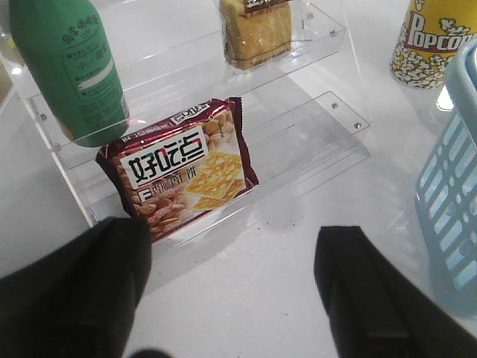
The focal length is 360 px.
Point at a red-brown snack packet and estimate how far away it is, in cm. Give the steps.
Position in the image: (179, 168)
Edges: (121, 198), (242, 137)
Apparent span = √((242 - 121)² + (198 - 137)²) = 136 px
Real span ≈ 13.4 cm
Depth = focal length × real span / apparent span = 360 × 13.4 / 136 = 35.5 cm
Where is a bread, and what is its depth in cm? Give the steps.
Position in the image: (257, 35)
Edges: (223, 34), (291, 34)
Apparent span = 291 - 223 = 68 px
Real span ≈ 7.9 cm
Depth = focal length × real span / apparent span = 360 × 7.9 / 68 = 41.8 cm
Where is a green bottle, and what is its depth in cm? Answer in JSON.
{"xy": [58, 35], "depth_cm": 26.4}
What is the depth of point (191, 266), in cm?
38.9
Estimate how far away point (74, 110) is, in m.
0.314
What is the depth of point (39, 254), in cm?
39.6
